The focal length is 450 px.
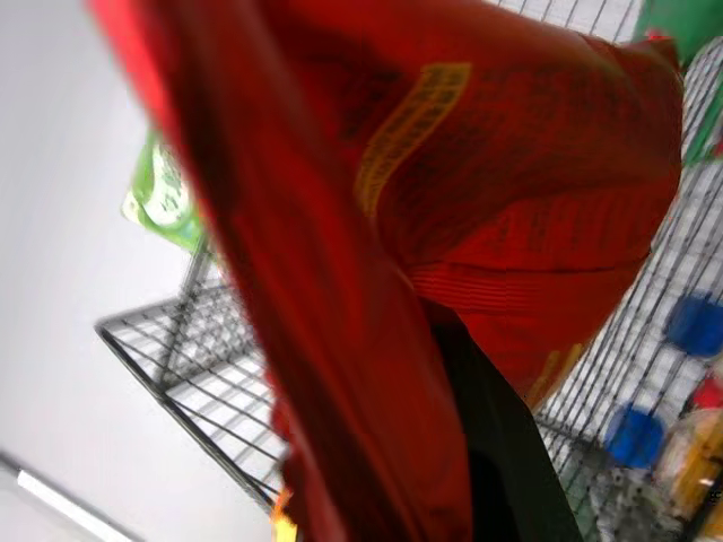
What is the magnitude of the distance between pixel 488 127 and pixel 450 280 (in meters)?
0.037

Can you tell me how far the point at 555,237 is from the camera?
103 mm

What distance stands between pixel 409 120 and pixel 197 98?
3.1cm

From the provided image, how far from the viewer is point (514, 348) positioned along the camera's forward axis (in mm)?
115

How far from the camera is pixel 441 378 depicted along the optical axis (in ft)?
0.212

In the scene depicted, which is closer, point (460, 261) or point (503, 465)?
point (503, 465)

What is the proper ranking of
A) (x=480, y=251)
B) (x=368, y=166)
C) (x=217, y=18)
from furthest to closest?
(x=480, y=251), (x=368, y=166), (x=217, y=18)

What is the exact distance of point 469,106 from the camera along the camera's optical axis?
7.1 cm

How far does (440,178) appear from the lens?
0.083m

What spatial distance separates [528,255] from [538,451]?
0.161ft

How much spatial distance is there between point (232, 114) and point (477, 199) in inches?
2.11

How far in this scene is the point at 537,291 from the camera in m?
0.109

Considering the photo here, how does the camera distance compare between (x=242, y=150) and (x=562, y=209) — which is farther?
(x=562, y=209)

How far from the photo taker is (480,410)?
0.066 meters

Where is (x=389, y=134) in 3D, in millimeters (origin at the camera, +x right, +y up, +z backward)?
(4, 21, -69)

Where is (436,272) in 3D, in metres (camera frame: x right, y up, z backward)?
(0.017, 0.000, -0.100)

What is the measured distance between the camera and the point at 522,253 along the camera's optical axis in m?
0.102

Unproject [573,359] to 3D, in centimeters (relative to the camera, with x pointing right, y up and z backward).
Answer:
(6.2, -2.5, -13.0)

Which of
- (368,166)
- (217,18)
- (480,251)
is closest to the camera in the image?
(217,18)

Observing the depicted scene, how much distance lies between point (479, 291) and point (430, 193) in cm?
3.1

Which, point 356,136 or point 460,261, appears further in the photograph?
point 460,261

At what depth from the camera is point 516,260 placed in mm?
103

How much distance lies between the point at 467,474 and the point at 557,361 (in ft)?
0.253
